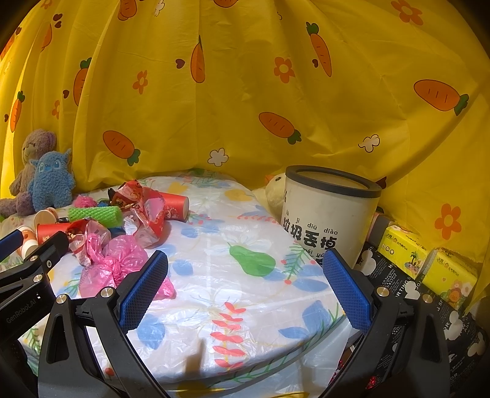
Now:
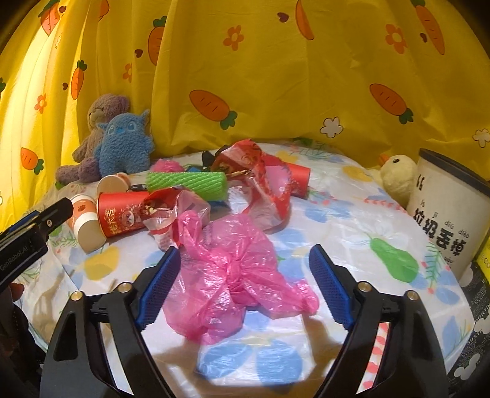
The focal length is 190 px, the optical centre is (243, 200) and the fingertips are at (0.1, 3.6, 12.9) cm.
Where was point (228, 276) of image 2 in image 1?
[113, 271]
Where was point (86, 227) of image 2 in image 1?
[30, 251]
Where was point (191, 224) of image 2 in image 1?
[92, 241]
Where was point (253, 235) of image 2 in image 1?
[133, 248]
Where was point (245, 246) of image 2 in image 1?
[125, 254]
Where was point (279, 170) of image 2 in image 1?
[158, 201]
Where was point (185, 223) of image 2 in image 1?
[89, 241]
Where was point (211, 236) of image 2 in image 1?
[108, 250]
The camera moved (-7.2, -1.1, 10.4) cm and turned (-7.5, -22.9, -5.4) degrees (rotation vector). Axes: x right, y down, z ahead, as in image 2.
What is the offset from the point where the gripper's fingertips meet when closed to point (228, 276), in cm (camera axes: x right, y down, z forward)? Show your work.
Same point in image 1: (113, 271)
Lens distortion: too large to triangulate
Estimated depth ≈ 14.1 cm
Right of the camera ≈ -1.2 cm
Down from the camera ≈ 6.0 cm
Offset = (right, down, depth) − fingertips = (-1.2, 6.0, 14.1) − (0.1, 3.6, 12.9) = (-1.3, 2.4, 1.2) cm
Between the fingers? no
